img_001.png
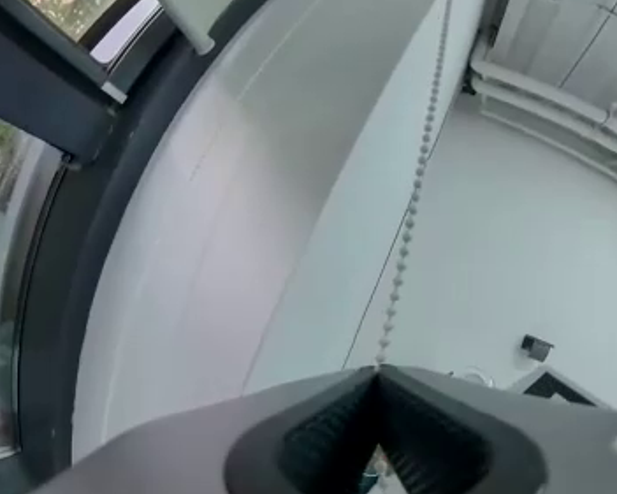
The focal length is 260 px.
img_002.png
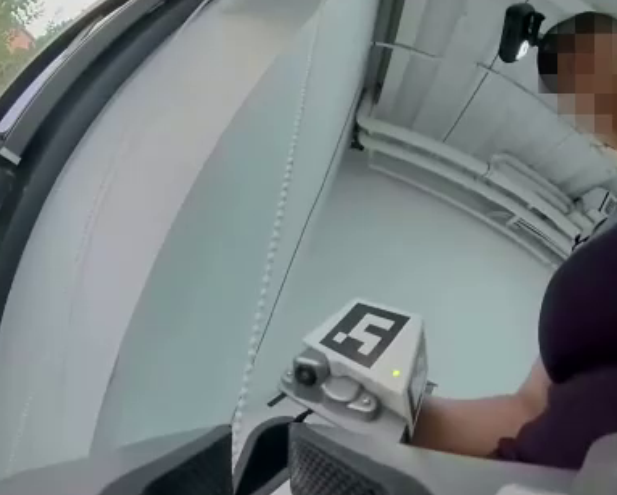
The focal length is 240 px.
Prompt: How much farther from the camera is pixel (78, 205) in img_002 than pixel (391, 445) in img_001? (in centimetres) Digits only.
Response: 12.6

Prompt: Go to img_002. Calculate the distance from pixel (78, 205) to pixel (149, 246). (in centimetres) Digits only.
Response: 13.3

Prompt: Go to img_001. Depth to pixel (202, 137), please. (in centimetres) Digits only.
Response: 27.6

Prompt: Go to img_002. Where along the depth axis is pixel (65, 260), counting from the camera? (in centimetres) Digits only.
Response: 19.1

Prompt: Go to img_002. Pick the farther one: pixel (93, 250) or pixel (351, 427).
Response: pixel (93, 250)

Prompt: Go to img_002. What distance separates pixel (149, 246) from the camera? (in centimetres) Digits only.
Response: 19.5

